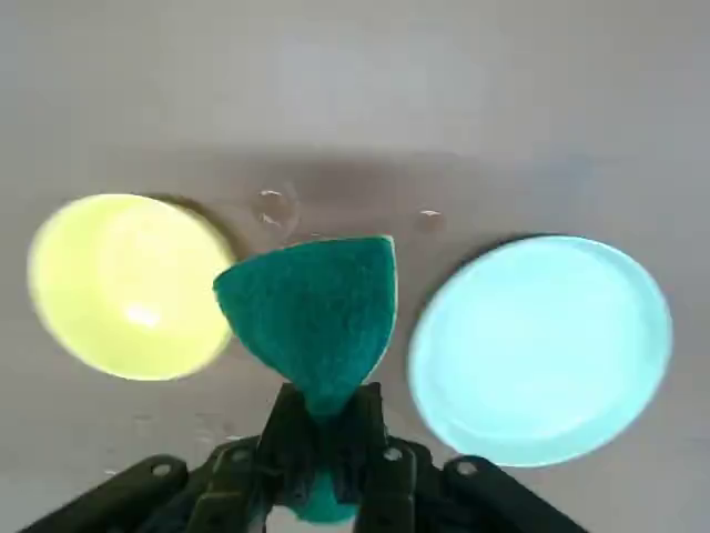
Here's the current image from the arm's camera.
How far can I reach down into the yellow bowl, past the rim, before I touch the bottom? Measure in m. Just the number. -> 0.039
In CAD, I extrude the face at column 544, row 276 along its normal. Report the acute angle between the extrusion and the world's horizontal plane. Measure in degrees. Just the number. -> 87
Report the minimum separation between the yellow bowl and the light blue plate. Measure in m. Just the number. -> 0.122
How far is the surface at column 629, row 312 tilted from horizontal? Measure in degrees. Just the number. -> 26
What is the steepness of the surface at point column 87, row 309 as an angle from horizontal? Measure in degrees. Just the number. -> 68
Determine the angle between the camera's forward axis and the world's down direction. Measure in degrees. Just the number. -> 17
